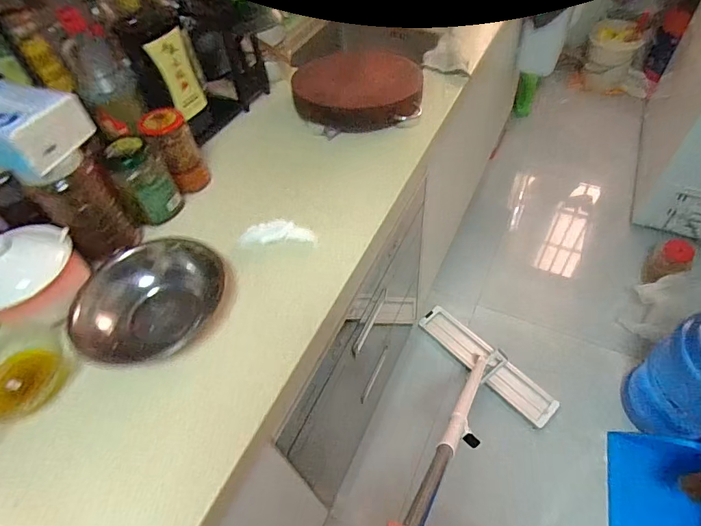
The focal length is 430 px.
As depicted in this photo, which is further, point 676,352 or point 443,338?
point 443,338

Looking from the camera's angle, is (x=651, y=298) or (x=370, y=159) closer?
(x=370, y=159)

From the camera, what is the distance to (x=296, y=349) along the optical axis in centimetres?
54.0

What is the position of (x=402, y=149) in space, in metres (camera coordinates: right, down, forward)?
(0.094, -0.200, 0.750)

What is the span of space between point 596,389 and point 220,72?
1304mm

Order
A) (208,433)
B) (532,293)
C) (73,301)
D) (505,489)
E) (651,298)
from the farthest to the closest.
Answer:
(532,293) > (651,298) > (505,489) > (73,301) > (208,433)

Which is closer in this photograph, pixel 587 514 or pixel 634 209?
pixel 587 514

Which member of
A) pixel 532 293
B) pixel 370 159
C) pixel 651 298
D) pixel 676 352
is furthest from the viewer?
pixel 532 293

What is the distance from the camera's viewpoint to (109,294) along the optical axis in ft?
1.872

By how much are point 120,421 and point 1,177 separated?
33.7 centimetres

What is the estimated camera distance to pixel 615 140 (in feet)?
5.951

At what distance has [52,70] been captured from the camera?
62.2cm

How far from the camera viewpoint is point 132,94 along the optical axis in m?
0.721

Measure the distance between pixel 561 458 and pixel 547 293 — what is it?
581 mm

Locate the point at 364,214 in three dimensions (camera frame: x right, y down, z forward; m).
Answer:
(0.023, -0.076, 0.662)

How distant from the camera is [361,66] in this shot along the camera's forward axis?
88.9 centimetres

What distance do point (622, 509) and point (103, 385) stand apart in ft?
4.074

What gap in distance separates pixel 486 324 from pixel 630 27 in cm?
154.1

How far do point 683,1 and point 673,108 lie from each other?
400mm

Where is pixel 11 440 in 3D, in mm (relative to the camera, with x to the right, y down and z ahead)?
(-369, 195, 497)

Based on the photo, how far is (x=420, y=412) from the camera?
1.289m

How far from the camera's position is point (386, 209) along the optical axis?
0.662 metres

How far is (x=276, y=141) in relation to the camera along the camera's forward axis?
2.631ft
